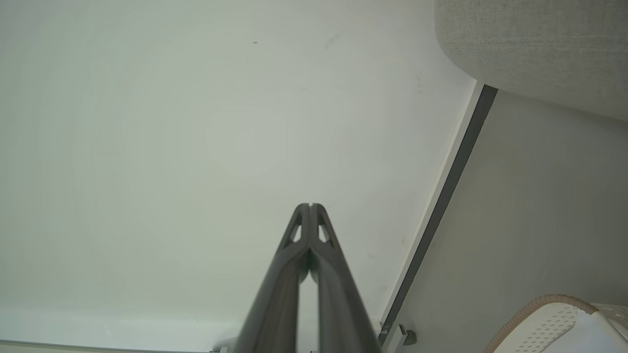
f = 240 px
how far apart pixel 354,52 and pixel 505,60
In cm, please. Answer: 36.6 cm
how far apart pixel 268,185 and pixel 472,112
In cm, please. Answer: 56.6 cm
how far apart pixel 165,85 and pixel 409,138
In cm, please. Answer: 60.1 cm
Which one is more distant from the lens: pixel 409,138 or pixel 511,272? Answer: pixel 409,138
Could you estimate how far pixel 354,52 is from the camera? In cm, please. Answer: 52.3 cm
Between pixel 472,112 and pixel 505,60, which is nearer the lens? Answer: pixel 505,60
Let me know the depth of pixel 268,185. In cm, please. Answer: 68.0 cm
